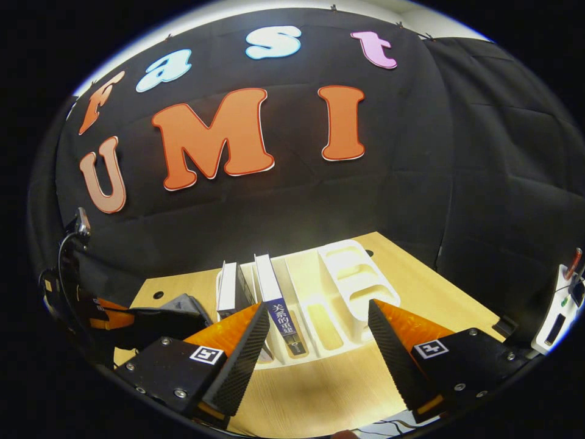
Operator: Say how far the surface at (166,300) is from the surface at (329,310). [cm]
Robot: 61.1 cm
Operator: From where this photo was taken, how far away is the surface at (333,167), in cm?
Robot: 65.6 cm
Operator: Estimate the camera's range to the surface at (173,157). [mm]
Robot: 511 mm
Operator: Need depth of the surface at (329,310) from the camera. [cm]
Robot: 46.6 cm
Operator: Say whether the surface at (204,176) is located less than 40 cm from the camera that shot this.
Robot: No
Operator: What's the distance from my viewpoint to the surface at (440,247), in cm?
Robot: 86.0 cm
